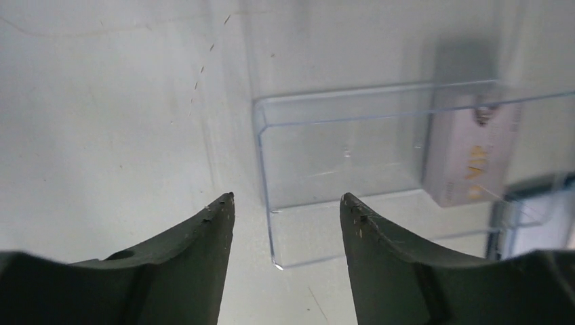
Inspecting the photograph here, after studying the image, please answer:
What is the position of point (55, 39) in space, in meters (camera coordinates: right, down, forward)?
(-0.139, -0.073, 0.171)

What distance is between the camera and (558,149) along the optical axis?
0.852 feet

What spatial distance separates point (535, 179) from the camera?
27.0 centimetres

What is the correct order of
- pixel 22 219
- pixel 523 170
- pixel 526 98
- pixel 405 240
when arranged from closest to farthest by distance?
pixel 405 240 < pixel 22 219 < pixel 526 98 < pixel 523 170

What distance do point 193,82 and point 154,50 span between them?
29 millimetres

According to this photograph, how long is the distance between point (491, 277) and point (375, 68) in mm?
187

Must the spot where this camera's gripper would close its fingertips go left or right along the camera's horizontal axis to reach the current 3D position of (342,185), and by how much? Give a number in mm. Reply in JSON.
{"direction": "right", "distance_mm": 45}

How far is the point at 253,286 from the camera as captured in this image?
268mm

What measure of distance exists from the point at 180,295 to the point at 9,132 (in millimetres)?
197

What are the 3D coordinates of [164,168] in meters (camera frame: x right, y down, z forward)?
(-0.091, 0.004, 0.212)

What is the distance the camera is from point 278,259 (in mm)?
261

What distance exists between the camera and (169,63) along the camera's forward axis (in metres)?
0.186

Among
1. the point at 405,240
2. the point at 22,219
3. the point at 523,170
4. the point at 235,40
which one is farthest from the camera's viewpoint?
the point at 523,170

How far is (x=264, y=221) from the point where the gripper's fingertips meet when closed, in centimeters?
10.0

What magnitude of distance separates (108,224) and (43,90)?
0.103 metres

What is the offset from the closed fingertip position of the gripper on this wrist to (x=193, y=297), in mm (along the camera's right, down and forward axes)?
(-27, 21, -64)

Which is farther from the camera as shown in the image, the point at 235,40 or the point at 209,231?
the point at 235,40

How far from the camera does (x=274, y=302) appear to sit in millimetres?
280

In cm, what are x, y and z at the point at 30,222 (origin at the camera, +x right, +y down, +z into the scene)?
(-19.0, 4.4, 21.3)

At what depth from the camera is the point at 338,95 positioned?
210 millimetres

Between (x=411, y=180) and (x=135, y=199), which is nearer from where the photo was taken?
(x=135, y=199)

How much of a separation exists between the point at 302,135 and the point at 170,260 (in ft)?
0.523

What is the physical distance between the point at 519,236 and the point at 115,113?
1.257ft

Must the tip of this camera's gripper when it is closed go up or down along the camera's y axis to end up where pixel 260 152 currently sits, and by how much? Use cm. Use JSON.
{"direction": "up", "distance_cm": 2.7}

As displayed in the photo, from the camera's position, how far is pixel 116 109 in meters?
0.191

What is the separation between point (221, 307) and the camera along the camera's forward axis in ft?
0.896
